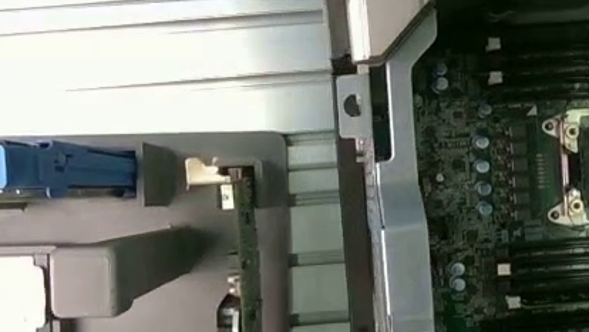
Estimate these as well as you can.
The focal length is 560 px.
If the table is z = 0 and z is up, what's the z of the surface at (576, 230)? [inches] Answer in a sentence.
It's 0.6 inches up.
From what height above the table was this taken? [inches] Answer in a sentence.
It's 14.5 inches up.
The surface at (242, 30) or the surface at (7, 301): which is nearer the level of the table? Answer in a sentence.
The surface at (242, 30) is lower.
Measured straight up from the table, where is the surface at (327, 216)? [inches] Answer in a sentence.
Its height is 0.0 inches.
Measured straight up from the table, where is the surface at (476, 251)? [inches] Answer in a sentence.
It's 0.6 inches up.
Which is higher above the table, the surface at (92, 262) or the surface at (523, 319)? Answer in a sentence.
It's the surface at (92, 262).
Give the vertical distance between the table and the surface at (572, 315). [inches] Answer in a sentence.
It's 0.6 inches up.
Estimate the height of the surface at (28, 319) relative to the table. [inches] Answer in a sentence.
It's 0.8 inches up.
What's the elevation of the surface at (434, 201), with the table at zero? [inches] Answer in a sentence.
Its height is 0.6 inches.
